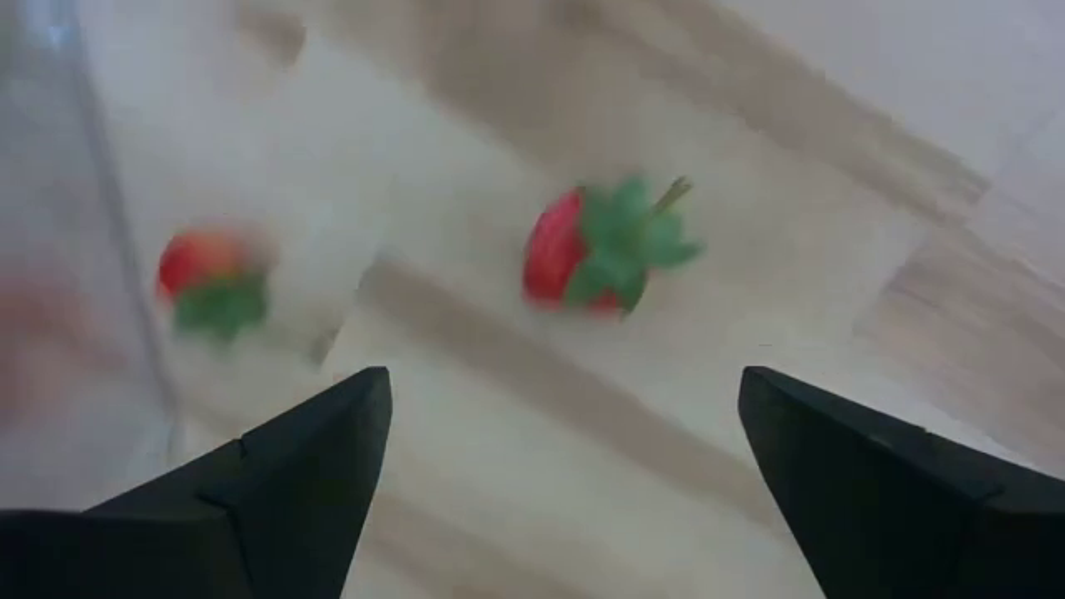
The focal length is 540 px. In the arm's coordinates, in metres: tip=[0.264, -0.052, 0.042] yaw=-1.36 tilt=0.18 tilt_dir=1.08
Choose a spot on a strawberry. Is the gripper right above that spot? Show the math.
Strawberry: pixel (601, 250)
Where the gripper would land: (592, 318)
Error right in the image ≈ 0.002 m
Error up in the image ≈ 0.024 m
Image right, in the arm's axes = (cos(yaw), sin(yaw)) = (cos(-1.36), sin(-1.36)) = (0.209, -0.978)
Image up, in the arm's axes = (-sin(yaw), cos(yaw)) = (0.978, 0.209)
Move = error right × image right + error up × image up = 0.002 × (0.209, -0.978) + 0.024 × (0.978, 0.209) = (0.024, 0.003) m
Goal = tip + move = (0.264, -0.052) + (0.024, 0.003) = (0.288, -0.049) m
Distance to move = √(0.024² + 0.003²) = 0.024 m
Lined up (within 0.02 m)? 0.024 ≥ 0.02, so no
